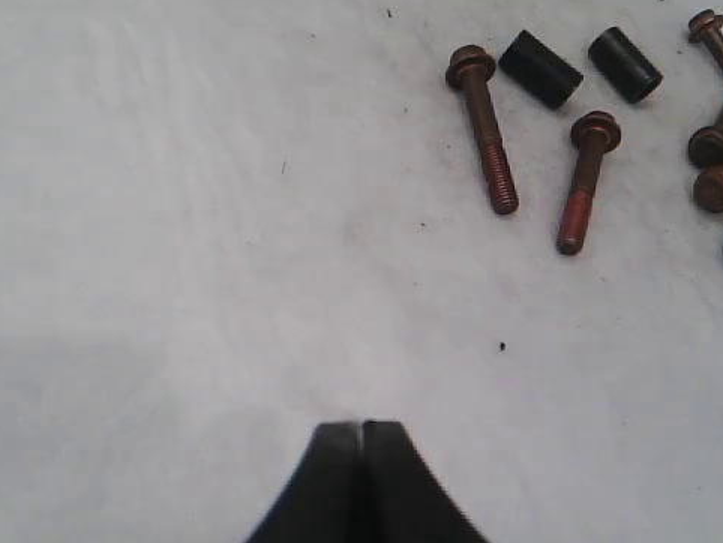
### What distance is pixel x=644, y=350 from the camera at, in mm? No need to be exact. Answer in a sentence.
The camera is 262 mm from pixel x=644, y=350.

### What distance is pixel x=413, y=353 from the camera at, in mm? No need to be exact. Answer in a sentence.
The camera is 220 mm from pixel x=413, y=353.

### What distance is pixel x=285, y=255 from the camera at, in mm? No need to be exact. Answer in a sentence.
The camera is 220 mm from pixel x=285, y=255.

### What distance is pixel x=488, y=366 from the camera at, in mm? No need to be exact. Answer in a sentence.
The camera is 229 mm from pixel x=488, y=366.

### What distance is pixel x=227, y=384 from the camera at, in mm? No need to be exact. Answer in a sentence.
The camera is 190 mm from pixel x=227, y=384.

